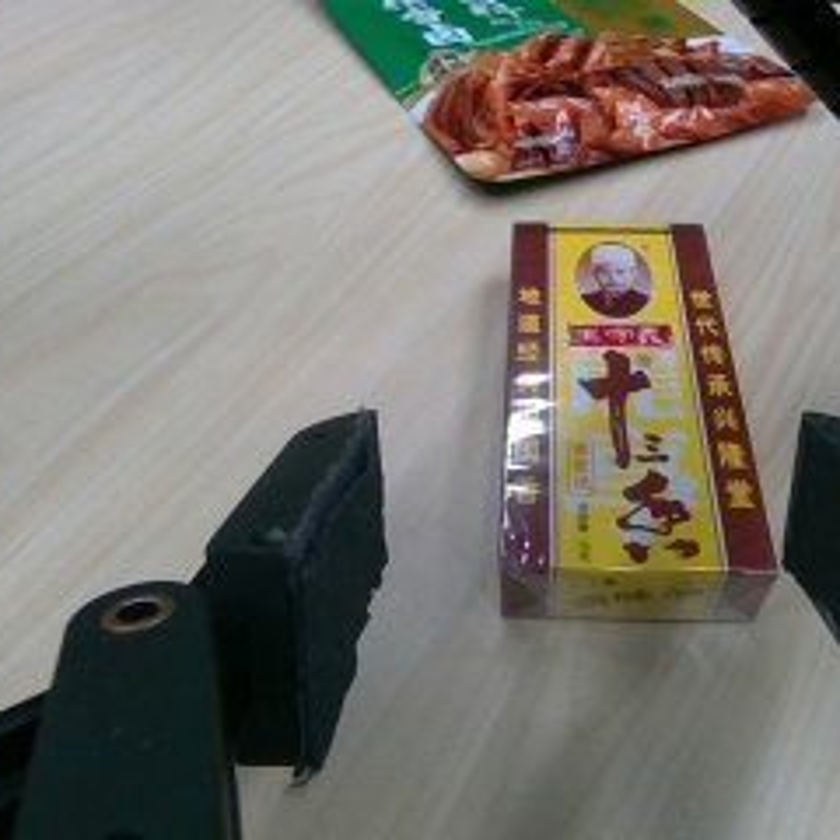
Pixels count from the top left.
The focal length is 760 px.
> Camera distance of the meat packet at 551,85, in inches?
~12.3in
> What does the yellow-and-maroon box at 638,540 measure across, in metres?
~0.056m
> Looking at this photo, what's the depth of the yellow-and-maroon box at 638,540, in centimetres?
~16.2cm
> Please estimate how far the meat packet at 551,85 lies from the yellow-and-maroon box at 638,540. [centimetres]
~22.2cm
